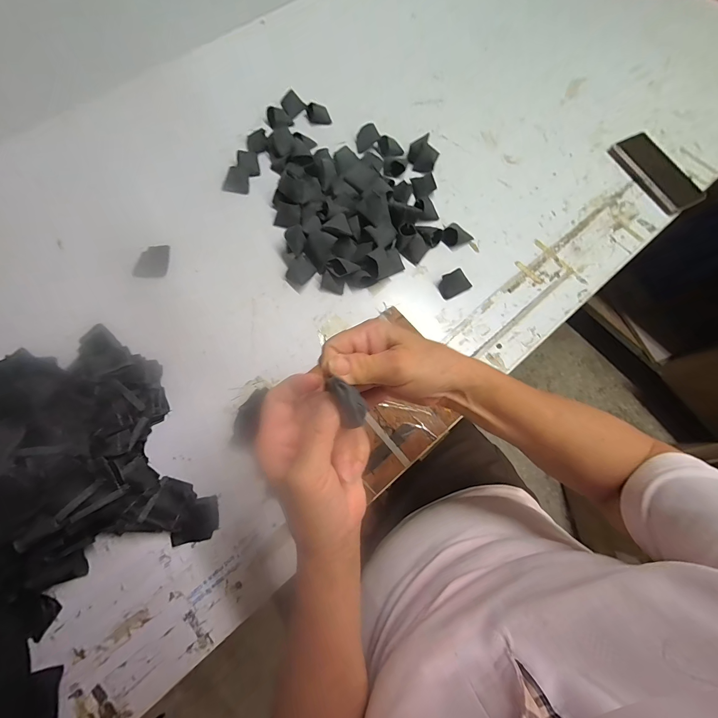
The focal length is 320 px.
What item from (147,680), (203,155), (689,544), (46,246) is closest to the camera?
(689,544)

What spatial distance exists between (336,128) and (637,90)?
581 mm

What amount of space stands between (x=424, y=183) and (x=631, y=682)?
591mm

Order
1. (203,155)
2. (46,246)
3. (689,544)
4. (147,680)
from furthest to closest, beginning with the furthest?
(203,155) → (46,246) → (147,680) → (689,544)

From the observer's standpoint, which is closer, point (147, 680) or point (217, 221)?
point (147, 680)

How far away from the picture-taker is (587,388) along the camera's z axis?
1.207 m

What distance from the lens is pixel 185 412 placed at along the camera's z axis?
43.6cm

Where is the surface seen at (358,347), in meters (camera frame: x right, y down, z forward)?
(0.000, -0.008, 0.237)

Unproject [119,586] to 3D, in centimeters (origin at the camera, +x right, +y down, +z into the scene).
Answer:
(-27.8, 26.4, 37.6)

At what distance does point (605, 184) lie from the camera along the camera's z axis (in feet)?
1.858

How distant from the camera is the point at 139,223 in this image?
1.737ft

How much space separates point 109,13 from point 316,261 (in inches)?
26.02

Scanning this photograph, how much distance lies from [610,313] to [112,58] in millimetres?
1489

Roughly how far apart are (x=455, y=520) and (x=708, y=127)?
81.8cm

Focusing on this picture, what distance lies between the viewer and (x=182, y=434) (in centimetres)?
42.9

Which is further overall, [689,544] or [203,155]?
[203,155]

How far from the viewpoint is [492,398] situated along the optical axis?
0.847 feet

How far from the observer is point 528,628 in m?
0.212

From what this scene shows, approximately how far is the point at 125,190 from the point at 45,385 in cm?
41.2

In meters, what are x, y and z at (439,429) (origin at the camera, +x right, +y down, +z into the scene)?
(0.105, 0.092, 0.424)

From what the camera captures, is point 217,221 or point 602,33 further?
point 602,33

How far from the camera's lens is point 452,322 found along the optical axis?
480 millimetres

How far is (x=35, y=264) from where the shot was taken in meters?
0.502
